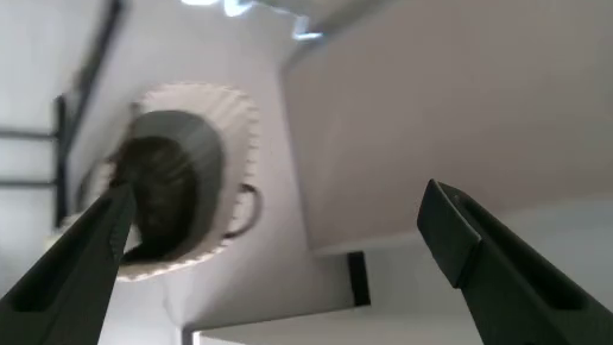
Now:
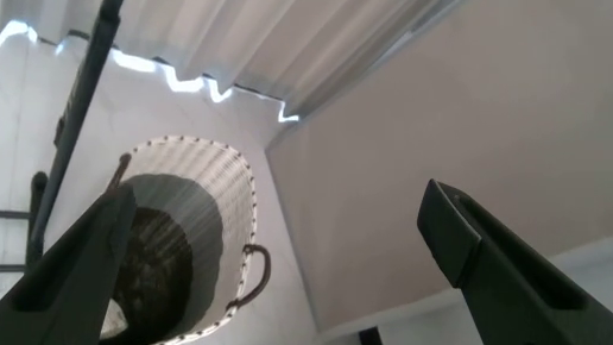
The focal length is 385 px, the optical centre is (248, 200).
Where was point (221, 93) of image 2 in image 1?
[239, 5]
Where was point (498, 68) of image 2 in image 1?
[520, 15]
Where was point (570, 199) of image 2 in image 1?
[552, 162]
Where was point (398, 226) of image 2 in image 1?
[393, 165]
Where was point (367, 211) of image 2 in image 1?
[367, 146]
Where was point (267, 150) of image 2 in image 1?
[282, 69]
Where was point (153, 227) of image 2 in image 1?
[165, 152]
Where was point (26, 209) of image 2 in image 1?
[51, 129]
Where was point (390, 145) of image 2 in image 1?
[398, 83]
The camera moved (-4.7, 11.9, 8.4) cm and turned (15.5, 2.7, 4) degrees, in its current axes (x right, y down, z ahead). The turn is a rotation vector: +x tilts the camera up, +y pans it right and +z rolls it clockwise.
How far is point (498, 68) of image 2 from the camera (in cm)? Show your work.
In image 1: (520, 15)
Lens distortion: small
With the camera's turn undone = (520, 15) rotated by (-15.5, -2.7, -4) degrees = (463, 119)
Parallax in y = 119 − 68 = 51 px
Pixels from centre = 119 − 200 = -81 px
Depth = (focal length × move down − pixels from centre × move ahead) ÷ parallax = (385 × 11.9 − (-81) × 8.4) ÷ 51 = (4581.5 − (-680.4)) ÷ 51 = 5261.9 ÷ 51 = 103.2 cm
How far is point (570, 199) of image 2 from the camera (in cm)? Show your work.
In image 1: (552, 162)
Lens distortion: too large to triangulate
Estimated depth ≈ 88.7 cm
